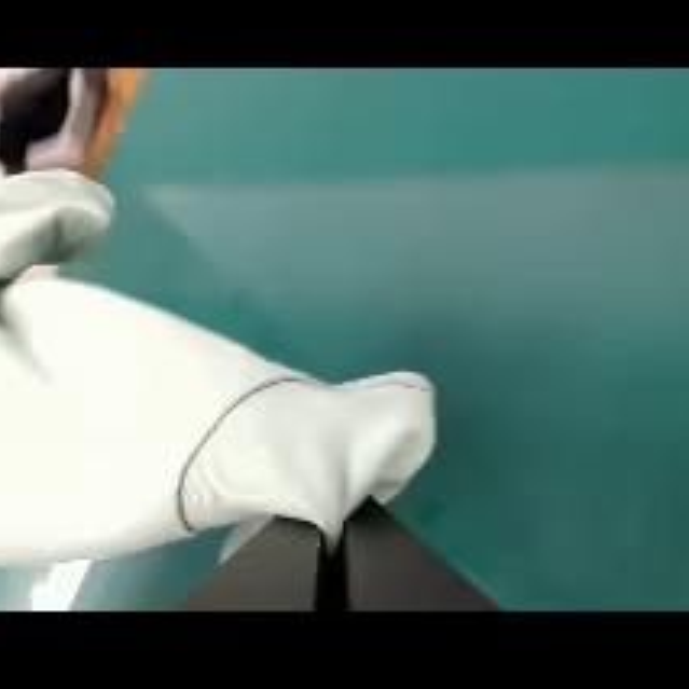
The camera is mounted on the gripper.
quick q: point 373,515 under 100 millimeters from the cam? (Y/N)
N.
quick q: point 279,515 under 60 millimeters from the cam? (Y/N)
N.
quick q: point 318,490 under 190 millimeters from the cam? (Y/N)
Y.
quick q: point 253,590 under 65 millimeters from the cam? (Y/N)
N.
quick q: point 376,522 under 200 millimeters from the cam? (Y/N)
Y.
